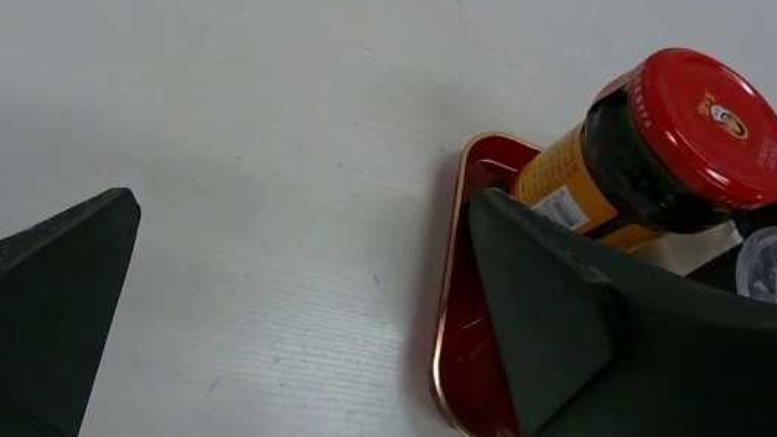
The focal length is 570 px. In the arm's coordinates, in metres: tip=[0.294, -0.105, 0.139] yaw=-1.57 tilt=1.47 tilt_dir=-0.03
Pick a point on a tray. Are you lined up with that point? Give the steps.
Tray: at (452, 365)
Going straight down, the gripper lands at: (217, 329)
Gap right in the image ≈ 0.111 m
Gap up in the image ≈ -0.010 m
Image right, in the arm's axes = (cos(yaw), sin(yaw)) = (cos(-1.57), sin(-1.57)) = (0.001, -1.000)
Image up, in the arm's axes = (-sin(yaw), cos(yaw)) = (1.000, 0.001)
Move = gap right · image right + gap up · image up = 0.111 · (0.001, -1.000) + (-0.010) · (1.000, 0.001) = (-0.010, -0.111) m
Goal = tip + move = (0.294, -0.105) + (-0.010, -0.111) = (0.284, -0.216) m
Length of the move = √((-0.010)² + (-0.111)²) = 0.111 m
Lined up (within 0.02 m)? 0.111 ≥ 0.02, so no
